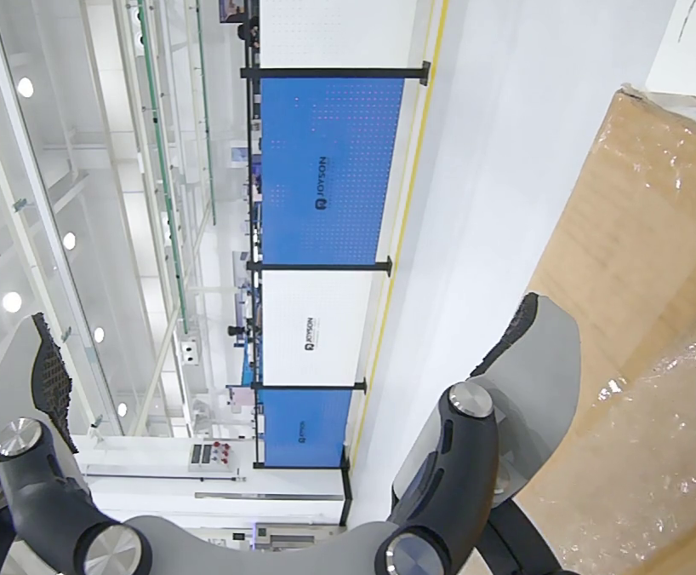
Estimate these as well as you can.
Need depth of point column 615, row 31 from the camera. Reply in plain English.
Roughly 1.25 metres.
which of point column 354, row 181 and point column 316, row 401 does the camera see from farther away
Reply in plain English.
Point column 316, row 401 is further.
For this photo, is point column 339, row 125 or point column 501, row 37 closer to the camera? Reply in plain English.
Closer: point column 501, row 37
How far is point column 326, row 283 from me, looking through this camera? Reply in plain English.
The depth is 3.46 metres.
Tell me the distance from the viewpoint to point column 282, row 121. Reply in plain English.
2.69 metres, roughly.
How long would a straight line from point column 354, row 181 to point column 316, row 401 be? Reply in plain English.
They're about 2.37 metres apart.
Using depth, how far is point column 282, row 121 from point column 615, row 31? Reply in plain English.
1.94 metres or so.
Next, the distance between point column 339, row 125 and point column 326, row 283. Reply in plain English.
Just about 1.27 metres.
